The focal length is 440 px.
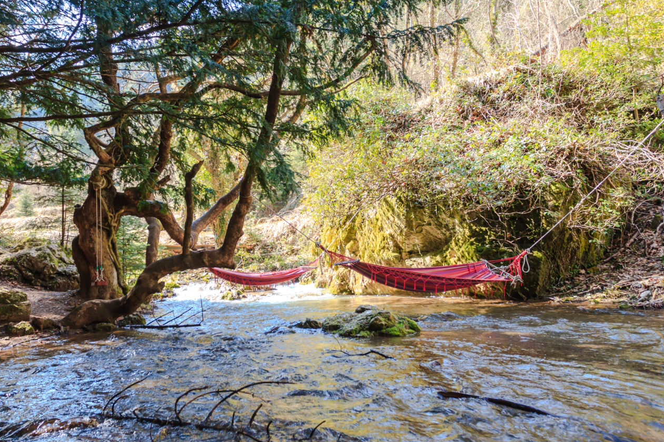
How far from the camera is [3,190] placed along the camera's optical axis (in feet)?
33.1

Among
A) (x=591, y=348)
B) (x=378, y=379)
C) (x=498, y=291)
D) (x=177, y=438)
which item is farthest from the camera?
(x=498, y=291)

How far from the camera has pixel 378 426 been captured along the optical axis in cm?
220

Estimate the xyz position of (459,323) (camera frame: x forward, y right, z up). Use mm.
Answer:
(4914, 1339, -1085)

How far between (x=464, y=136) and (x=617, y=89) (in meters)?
2.44

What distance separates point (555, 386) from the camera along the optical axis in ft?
9.03

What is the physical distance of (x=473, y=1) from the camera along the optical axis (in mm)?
13787

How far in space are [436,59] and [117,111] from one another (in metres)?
3.42

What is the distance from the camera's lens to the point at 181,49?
2.54 metres

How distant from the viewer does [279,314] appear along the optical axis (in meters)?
6.21

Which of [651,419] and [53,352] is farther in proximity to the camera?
[53,352]

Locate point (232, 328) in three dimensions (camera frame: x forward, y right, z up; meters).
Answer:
(5.33, -1.23, -1.30)

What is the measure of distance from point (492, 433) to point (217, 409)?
1399mm

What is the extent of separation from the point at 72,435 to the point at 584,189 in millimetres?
6708

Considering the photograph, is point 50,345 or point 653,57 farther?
point 653,57

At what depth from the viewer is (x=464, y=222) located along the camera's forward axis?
671 cm

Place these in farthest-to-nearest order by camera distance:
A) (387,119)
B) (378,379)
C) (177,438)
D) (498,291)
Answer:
1. (387,119)
2. (498,291)
3. (378,379)
4. (177,438)

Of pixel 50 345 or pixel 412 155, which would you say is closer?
pixel 50 345

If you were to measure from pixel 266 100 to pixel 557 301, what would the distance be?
4.34m

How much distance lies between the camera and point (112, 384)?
112 inches

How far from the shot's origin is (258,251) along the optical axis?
39.4 ft

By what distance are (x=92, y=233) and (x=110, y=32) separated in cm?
392

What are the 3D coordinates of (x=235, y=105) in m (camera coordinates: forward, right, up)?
(3.36, -0.76, 0.90)
